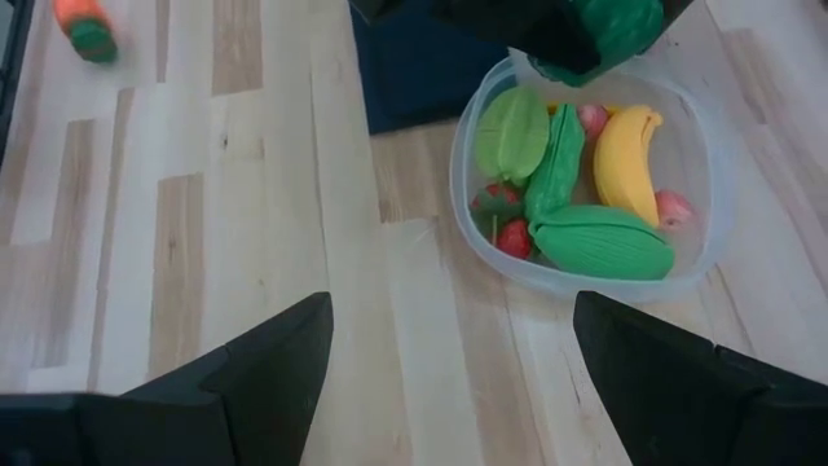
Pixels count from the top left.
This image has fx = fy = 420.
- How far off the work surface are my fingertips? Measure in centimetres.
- about 18.7 centimetres
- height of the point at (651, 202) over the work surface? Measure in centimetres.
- about 3.3 centimetres
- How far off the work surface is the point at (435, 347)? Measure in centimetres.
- about 0.0 centimetres
